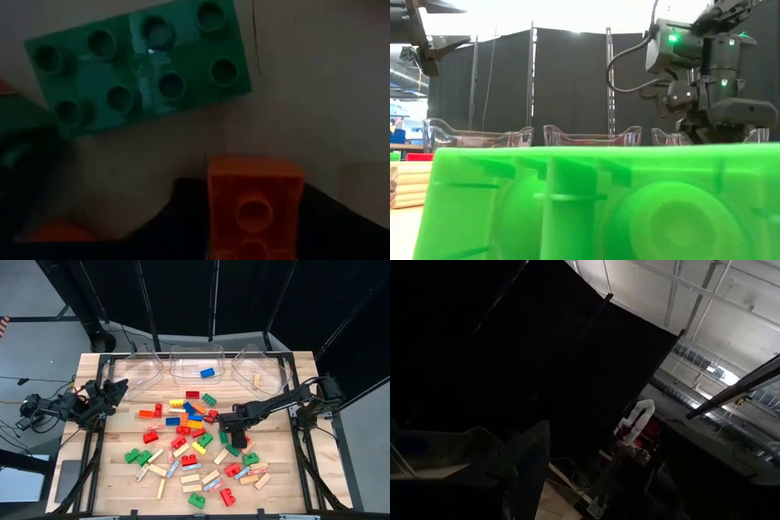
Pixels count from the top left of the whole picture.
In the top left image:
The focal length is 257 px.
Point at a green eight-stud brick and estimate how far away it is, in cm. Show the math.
Pixel: (140, 67)
Edge pixels: (43, 91), (242, 38)
Span in pixels = sqrt((242 - 43)**2 + (91 - 38)**2) = 206 px
True span ~ 6.3 cm
Depth = focal length * true span / span in pixels = 257 * 6.3 / 206 = 7.9 cm
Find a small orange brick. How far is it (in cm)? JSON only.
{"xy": [255, 186], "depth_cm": 8.2}
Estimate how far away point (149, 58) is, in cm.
7.7
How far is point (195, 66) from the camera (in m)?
0.08
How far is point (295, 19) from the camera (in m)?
0.08
